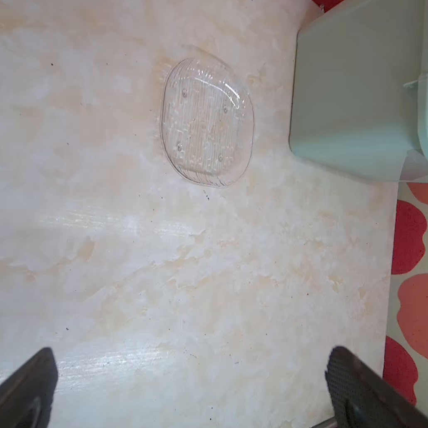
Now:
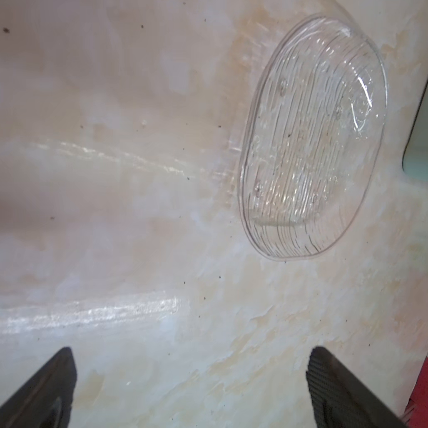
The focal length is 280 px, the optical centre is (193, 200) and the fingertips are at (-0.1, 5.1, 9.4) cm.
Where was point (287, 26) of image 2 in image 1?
[180, 64]
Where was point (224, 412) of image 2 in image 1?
[180, 305]
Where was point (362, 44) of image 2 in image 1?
[230, 73]
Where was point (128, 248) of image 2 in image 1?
[105, 167]
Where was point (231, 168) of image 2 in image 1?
[160, 132]
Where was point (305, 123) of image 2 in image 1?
[203, 113]
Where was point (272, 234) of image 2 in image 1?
[193, 175]
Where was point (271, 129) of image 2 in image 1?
[182, 115]
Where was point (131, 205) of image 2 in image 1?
[105, 144]
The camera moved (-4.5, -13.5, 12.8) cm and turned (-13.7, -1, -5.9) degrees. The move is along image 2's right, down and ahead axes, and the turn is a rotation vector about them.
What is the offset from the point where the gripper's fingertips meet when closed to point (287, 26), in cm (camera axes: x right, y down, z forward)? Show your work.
In image 1: (180, 64)
Lens distortion: small
Without the rotation = (180, 64) rotated by (13.7, 1, 5.9) degrees = (203, -32)
Shift in x = 203 - 287 = -84 px
Pixels from centre = 203 - 193 = 10 px
Depth = (focal length * move right - pixels from centre * move ahead) / shift = (280 * (-4.5) - 10 * 12.8) / (-84) = (-1260 - 128) / (-84) = -1388 / (-84) = 16.5 cm
Right of the camera ≈ 5.5 cm
Down from the camera ≈ -9.6 cm
Offset = (right, down, depth) - fingertips = (5.5, -9.6, 16.5) - (-0.1, 5.1, 9.4) = (5.6, -14.7, 7.1) cm
If I closed now, would that point be between the fingertips? no
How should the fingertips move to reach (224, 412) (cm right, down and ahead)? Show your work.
In image 1: (180, 305)
Lens distortion: small
Without the rotation = (180, 305) rotated by (13.7, 1, 5.9) degrees = (179, 232)
Shift in y = 232 - 412 = -180 px
Pixels from centre = 232 - 200 = 32 px
Depth = (focal length * move down - pixels from centre * move ahead) / shift = (280 * (-13.5) - 32 * 12.8) / (-180) = (-3780 - 409.6) / (-180) = -4189.6 / (-180) = 23.3 cm
Right of the camera ≈ 2.6 cm
Down from the camera ≈ 16.5 cm
Offset = (right, down, depth) - fingertips = (2.6, 16.5, 23.3) - (-0.1, 5.1, 9.4) = (2.7, 11.4, 13.9) cm
If I closed now, would that point be between the fingertips? no
